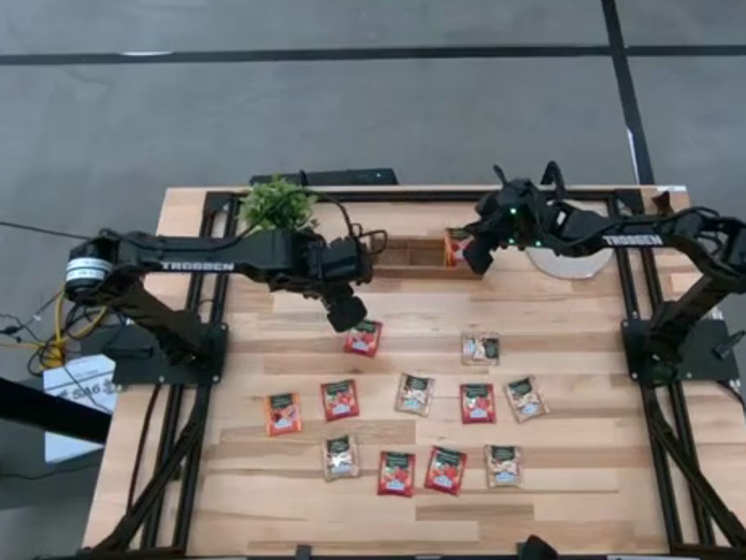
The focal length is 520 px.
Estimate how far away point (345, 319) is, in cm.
86.4
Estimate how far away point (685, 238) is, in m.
0.70
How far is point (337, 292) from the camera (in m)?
0.89
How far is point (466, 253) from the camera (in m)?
0.94
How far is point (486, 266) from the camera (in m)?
0.96
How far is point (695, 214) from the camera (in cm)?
70.7
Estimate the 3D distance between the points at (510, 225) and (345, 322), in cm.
33.9
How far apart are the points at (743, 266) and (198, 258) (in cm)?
71.2
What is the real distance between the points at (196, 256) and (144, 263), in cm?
6.1
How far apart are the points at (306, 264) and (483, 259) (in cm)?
33.7
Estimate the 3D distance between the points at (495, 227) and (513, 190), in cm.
9.6
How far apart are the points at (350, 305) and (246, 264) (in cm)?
21.8
